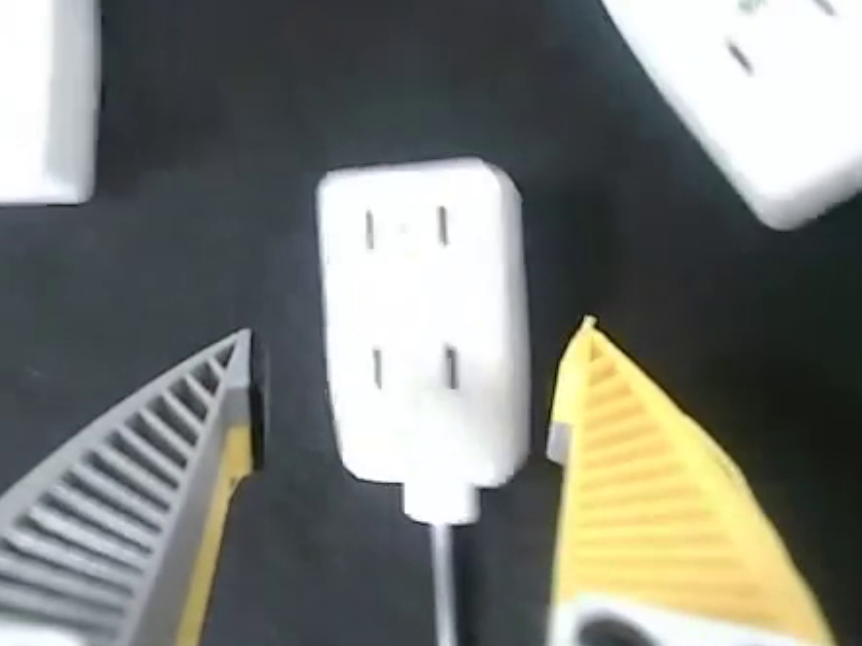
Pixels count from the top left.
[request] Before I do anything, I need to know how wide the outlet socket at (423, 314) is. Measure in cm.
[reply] 3.1 cm
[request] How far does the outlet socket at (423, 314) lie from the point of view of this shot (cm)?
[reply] 13.4 cm
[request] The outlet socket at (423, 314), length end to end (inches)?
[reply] 2.6 in
